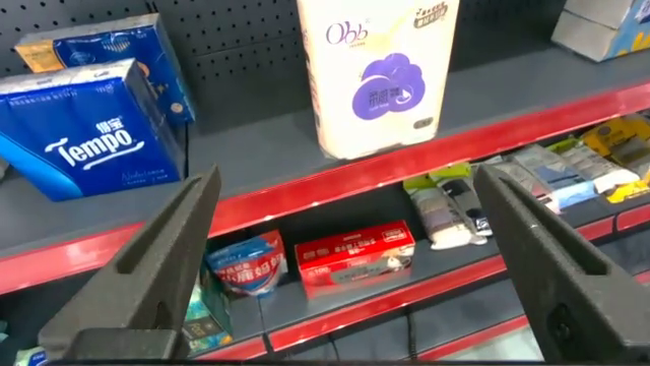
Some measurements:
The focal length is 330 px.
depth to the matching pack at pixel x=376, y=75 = 346 millimetres
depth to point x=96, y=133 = 350 millimetres
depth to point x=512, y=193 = 105 millimetres
